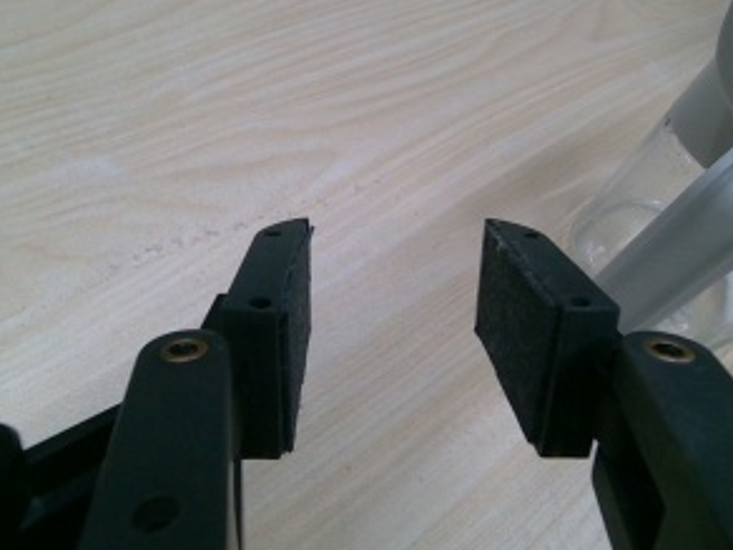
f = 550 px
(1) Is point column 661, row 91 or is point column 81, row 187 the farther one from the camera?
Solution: Point column 661, row 91, it's more distant.
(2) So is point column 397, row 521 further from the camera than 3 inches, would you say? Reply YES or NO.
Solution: YES
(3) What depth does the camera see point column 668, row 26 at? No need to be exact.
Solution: It's 14 inches away.
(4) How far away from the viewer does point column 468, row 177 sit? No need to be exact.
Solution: 9 inches, roughly.
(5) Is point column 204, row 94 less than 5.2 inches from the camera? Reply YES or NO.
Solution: NO
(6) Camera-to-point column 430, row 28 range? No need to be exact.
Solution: Point column 430, row 28 sits about 12 inches away.
